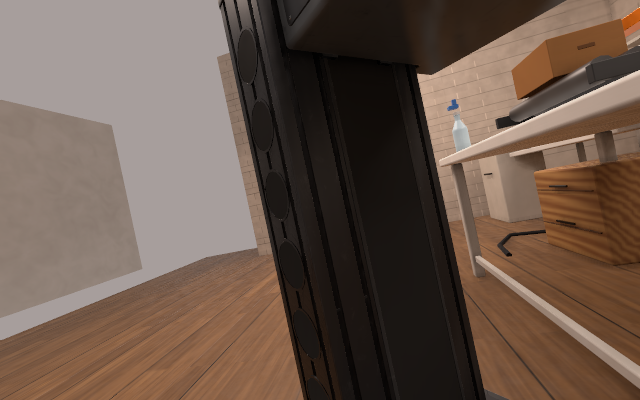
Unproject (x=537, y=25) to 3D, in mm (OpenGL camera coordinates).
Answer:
(2778, 2229, -3680)

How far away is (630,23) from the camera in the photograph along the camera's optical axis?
80.5cm

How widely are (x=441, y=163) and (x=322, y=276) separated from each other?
1.733 meters

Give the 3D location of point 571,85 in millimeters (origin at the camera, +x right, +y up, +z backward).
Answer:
(551, 251, -631)

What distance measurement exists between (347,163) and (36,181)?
6.436 metres

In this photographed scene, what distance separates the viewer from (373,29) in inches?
12.52

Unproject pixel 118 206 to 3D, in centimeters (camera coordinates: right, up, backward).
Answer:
(-427.4, -13.8, -611.2)

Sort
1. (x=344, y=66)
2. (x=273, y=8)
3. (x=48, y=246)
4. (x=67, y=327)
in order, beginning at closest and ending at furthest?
1. (x=273, y=8)
2. (x=344, y=66)
3. (x=67, y=327)
4. (x=48, y=246)

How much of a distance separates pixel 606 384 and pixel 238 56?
4.054 feet

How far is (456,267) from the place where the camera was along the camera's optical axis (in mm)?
449

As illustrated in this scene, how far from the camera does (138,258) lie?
6324 mm

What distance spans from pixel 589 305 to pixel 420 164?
1366 mm

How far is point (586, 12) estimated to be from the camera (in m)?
3.568

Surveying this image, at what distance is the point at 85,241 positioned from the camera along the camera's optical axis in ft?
17.401

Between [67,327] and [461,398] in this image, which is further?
[67,327]

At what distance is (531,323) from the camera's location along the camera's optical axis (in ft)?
3.879

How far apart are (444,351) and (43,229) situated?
6357 mm

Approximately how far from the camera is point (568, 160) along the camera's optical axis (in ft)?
12.062

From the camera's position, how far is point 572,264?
5.522 ft

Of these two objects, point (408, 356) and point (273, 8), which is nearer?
point (273, 8)

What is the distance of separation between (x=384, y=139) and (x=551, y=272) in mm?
1811

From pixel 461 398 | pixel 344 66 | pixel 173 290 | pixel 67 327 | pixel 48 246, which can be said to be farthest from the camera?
pixel 48 246

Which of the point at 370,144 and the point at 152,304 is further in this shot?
the point at 152,304
